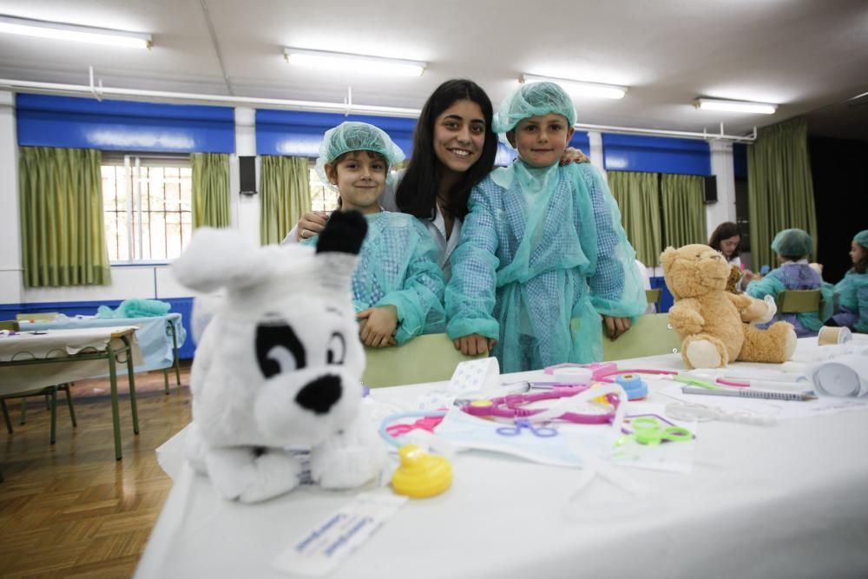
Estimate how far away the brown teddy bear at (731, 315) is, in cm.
103.0
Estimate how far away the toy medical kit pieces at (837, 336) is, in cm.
116.9
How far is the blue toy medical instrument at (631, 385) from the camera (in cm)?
75.8
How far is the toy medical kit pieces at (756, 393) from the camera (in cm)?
72.7
